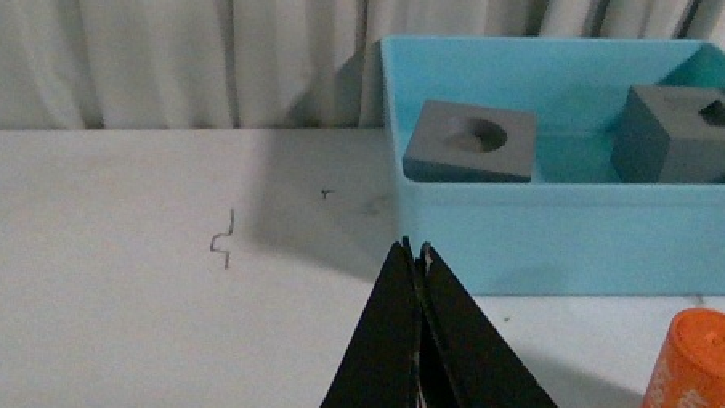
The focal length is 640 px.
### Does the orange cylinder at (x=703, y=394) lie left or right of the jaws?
right

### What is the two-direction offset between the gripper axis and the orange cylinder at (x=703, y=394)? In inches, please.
6.6 to the right, 8.1 down

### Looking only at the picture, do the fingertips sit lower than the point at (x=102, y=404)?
no

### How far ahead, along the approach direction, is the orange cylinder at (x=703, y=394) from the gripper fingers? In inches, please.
4.8

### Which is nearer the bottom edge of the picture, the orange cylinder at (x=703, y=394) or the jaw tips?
the orange cylinder at (x=703, y=394)

